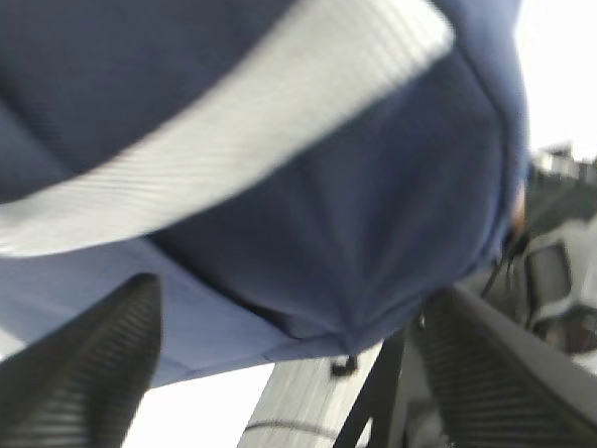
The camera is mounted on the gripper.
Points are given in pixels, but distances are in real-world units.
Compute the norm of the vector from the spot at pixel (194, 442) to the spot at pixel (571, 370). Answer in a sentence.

distance from the spot at pixel (194, 442) to the spot at pixel (571, 370) is roughly 9.1 in

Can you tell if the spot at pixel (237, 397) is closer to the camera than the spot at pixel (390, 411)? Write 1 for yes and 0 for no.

1

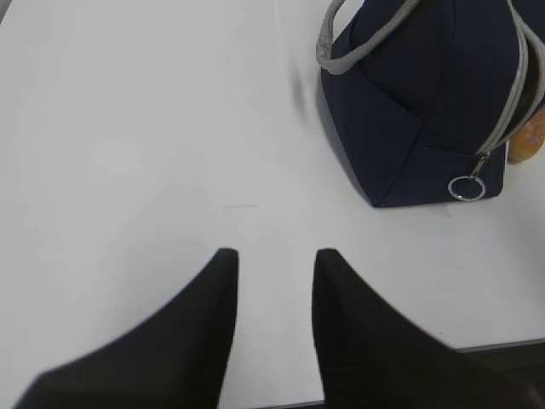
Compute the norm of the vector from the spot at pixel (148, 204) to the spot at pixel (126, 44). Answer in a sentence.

distance from the spot at pixel (148, 204) to the spot at pixel (126, 44) is roughly 10.4 in

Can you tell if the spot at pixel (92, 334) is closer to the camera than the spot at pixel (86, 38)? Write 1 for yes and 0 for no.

1

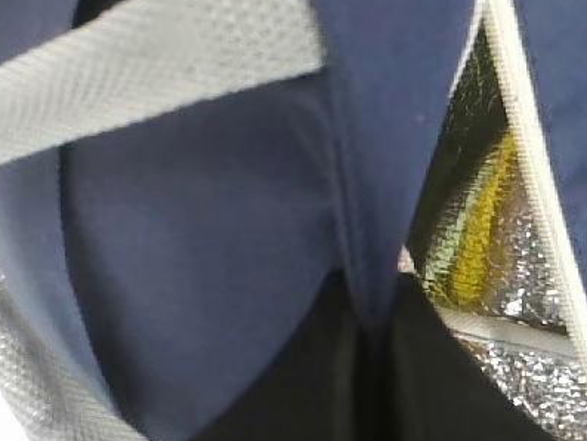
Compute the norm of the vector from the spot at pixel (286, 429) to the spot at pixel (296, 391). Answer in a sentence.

distance from the spot at pixel (286, 429) to the spot at pixel (296, 391) is roughly 0.3 in

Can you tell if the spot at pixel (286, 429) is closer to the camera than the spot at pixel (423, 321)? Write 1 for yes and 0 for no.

1

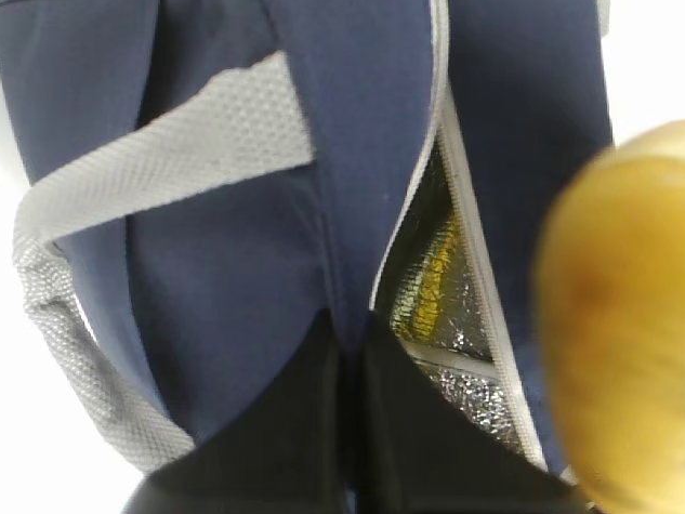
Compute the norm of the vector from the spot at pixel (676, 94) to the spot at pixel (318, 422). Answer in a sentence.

distance from the spot at pixel (676, 94) to the spot at pixel (318, 422) is roughly 19.5 in

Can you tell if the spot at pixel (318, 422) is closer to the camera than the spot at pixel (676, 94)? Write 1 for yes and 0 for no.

1

